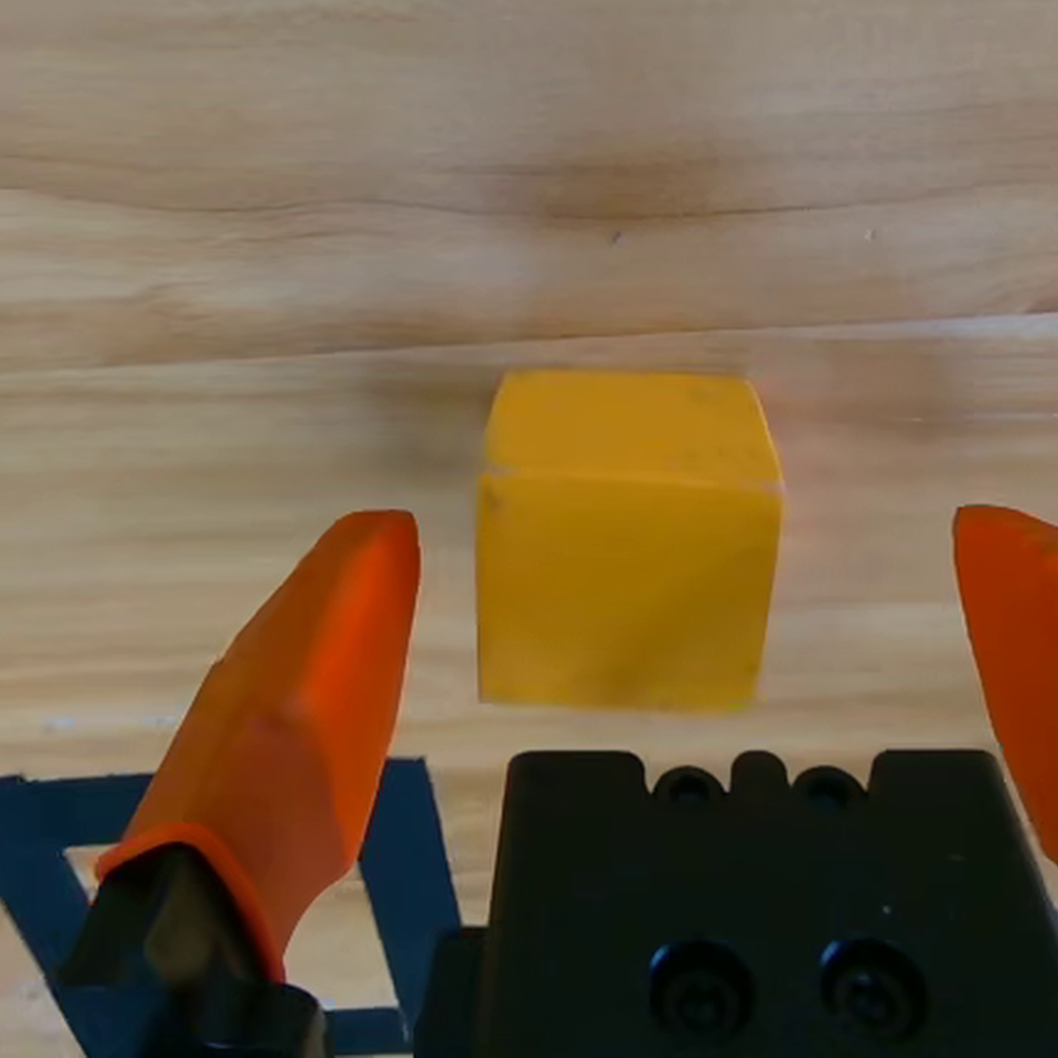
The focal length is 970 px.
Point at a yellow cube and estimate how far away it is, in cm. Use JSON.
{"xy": [631, 485], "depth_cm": 12.3}
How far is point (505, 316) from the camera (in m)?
0.152
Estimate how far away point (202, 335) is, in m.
0.153
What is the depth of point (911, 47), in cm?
13.5
